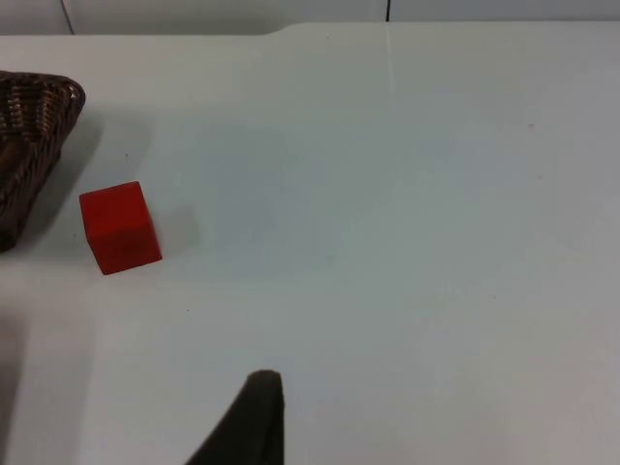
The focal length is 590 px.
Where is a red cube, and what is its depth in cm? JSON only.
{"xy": [119, 228], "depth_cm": 45.6}
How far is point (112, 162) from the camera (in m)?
0.575
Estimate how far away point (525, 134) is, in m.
0.593
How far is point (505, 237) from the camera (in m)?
0.506
